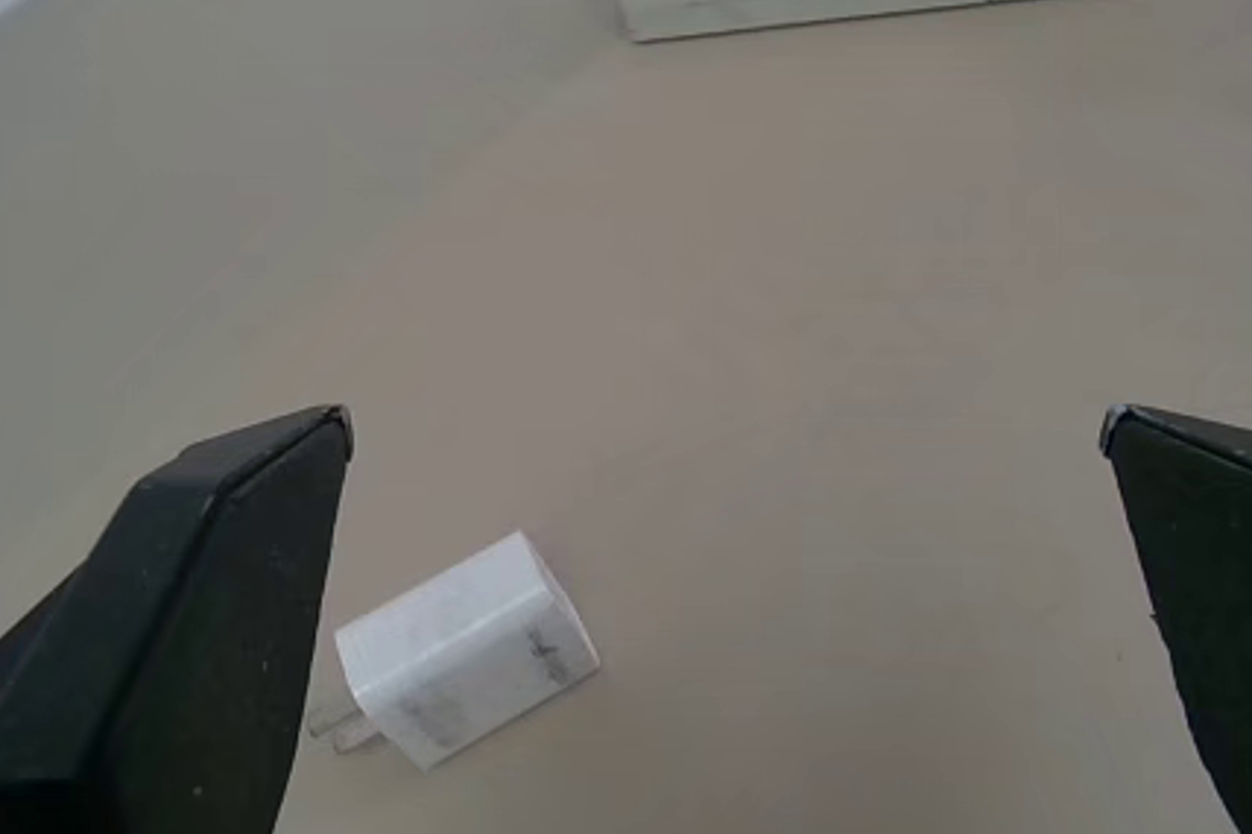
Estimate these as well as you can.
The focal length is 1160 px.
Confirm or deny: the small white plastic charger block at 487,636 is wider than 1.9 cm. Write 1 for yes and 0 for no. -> 1
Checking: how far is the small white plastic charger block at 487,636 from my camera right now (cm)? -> I'd say 22.7 cm.
